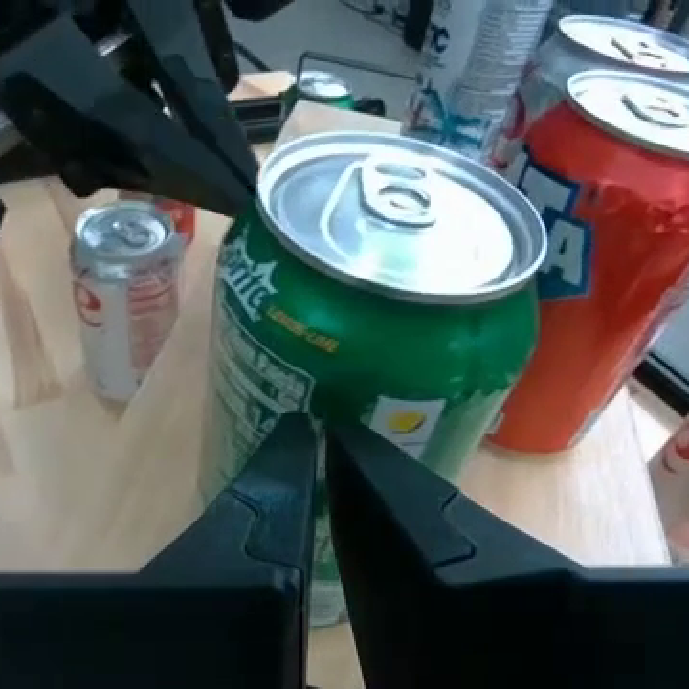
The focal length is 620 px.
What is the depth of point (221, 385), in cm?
13.3
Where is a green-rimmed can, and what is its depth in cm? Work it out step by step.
Location: (322, 87)
Edge pixels: (283, 94), (348, 87)
Apparent span = √((348 − 283)² + (94 − 87)²) = 65 px
Real span ≈ 5.7 cm
Depth = focal length × real span / apparent span = 620 × 5.7 / 65 = 54.4 cm
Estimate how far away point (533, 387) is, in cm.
20.7
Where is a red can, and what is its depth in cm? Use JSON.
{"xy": [636, 173], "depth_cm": 15.9}
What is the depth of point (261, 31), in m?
3.457
